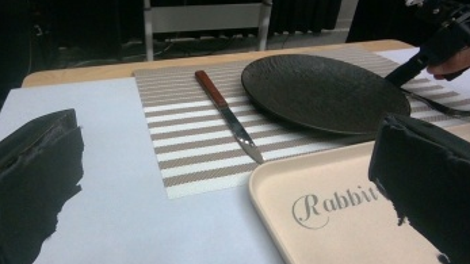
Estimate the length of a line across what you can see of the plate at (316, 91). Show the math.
True size ≈ 20.4 cm
Edge pixels: (241, 76), (409, 112)
Size in pixels = √((409 − 241)² + (112 − 76)²) = 172 px
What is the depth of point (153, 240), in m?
0.218
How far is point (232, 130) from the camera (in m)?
0.331
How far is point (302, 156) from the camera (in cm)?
28.0
